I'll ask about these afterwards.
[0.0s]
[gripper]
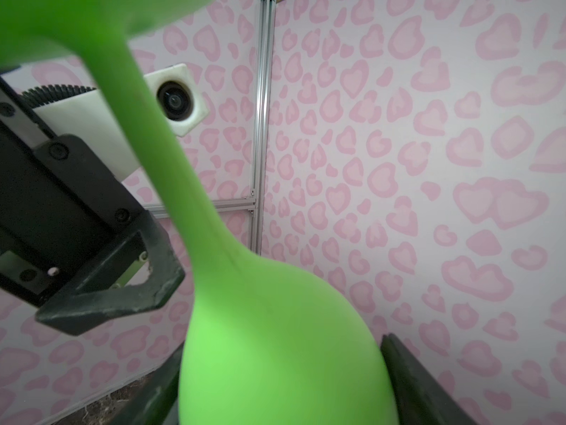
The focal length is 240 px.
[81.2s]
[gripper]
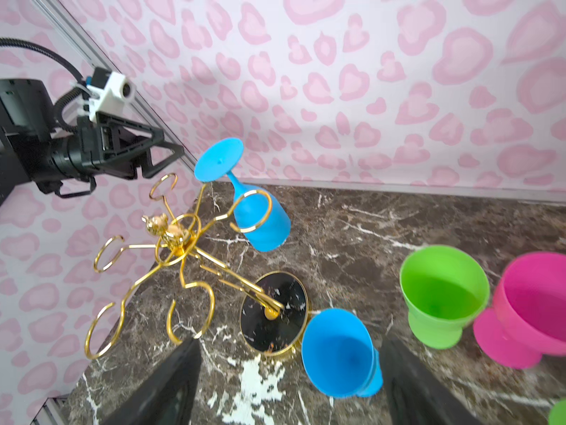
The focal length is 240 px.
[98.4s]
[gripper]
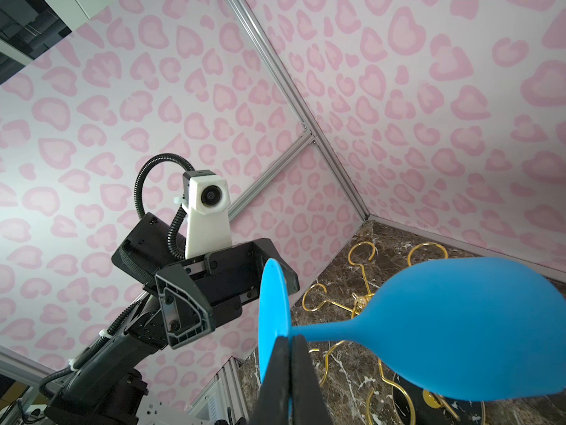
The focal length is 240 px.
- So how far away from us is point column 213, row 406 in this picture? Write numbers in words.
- Seven hundred eighty-one millimetres.
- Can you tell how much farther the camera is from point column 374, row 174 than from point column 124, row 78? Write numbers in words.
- One hundred thirty-eight millimetres.
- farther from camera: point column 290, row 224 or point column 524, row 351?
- Point column 290, row 224.
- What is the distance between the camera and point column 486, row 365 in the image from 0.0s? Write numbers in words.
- Four hundred thirteen millimetres.
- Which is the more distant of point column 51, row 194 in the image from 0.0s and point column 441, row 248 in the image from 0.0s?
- Point column 441, row 248 in the image from 0.0s.
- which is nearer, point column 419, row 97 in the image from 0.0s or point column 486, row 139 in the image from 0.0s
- Point column 486, row 139 in the image from 0.0s.
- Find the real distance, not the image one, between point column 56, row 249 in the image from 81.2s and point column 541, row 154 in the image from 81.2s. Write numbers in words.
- One thousand fifty-eight millimetres.
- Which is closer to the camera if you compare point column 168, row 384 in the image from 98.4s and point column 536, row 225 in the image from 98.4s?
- Point column 536, row 225 in the image from 98.4s.
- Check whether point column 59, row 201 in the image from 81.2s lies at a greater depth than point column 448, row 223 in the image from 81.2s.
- Yes.
